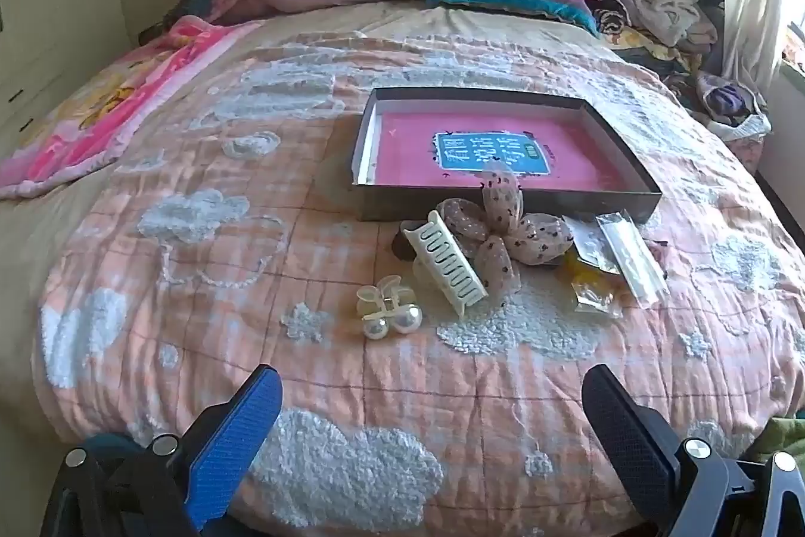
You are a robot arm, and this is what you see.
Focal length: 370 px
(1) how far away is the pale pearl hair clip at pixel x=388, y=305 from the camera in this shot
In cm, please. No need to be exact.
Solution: 25 centimeters.
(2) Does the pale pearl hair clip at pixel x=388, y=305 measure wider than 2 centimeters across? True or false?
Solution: True.
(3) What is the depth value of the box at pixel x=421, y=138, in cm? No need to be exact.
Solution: 42 centimeters.
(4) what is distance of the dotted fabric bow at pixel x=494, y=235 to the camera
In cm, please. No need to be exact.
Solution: 28 centimeters.
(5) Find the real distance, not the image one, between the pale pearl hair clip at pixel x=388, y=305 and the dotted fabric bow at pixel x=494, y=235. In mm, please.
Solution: 97 millimeters.
